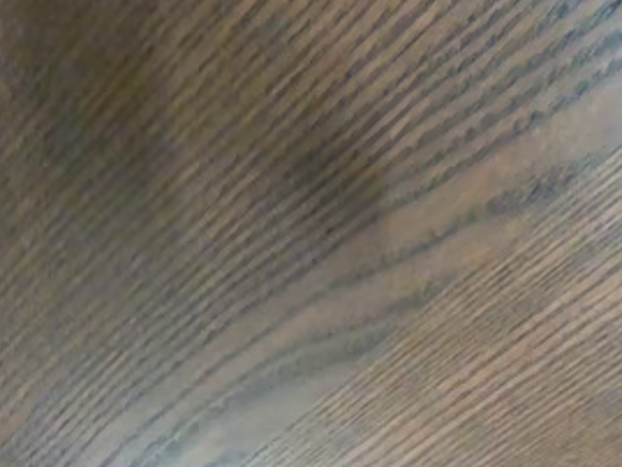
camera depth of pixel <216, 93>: 141 millimeters
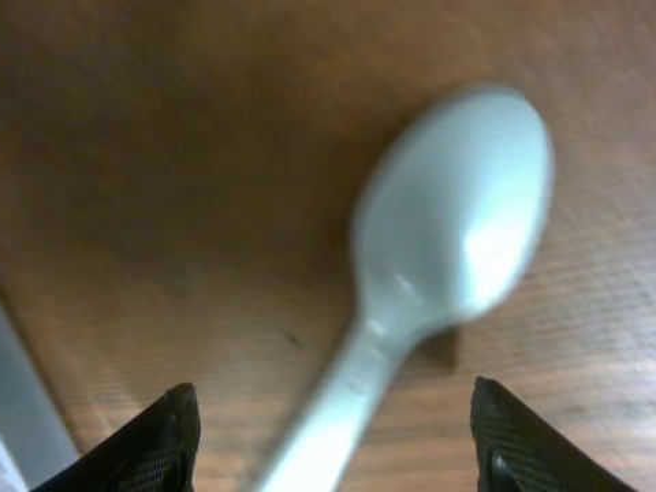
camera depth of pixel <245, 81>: 100 millimeters
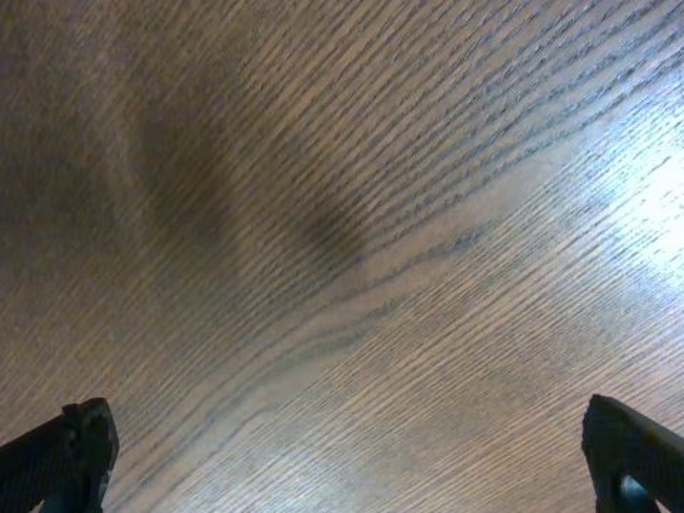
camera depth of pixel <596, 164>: 136 millimeters
